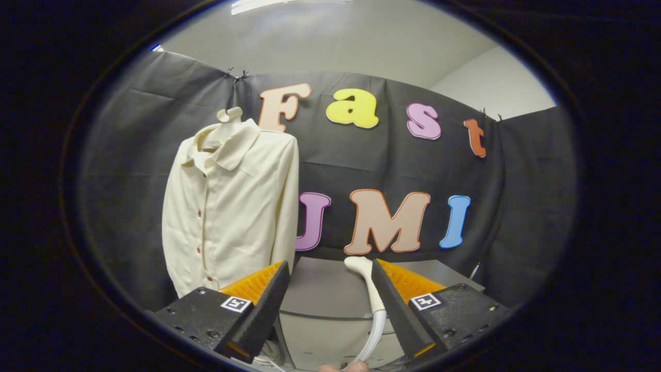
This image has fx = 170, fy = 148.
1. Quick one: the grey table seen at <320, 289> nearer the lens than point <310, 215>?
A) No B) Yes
B
